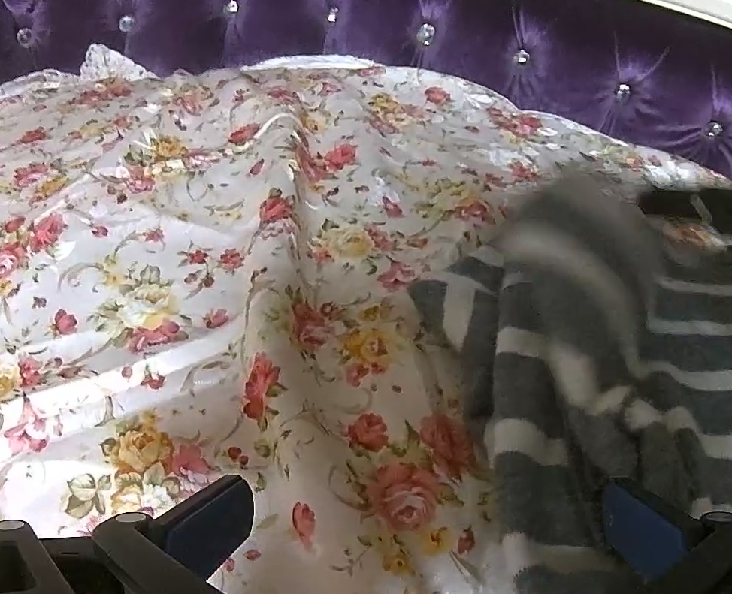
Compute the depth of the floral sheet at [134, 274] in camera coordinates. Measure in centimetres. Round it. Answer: It's 26 cm away.
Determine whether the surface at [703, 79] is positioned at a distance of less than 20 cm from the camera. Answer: No
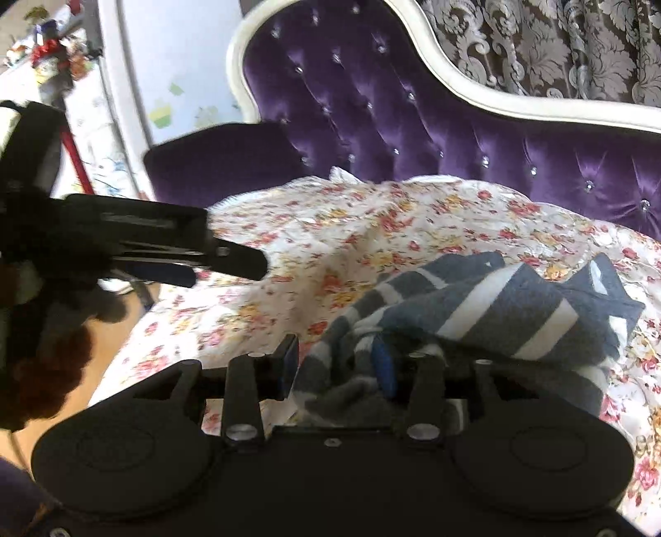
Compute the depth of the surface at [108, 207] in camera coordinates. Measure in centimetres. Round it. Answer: It's 10 cm away.
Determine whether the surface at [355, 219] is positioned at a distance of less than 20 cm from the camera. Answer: No
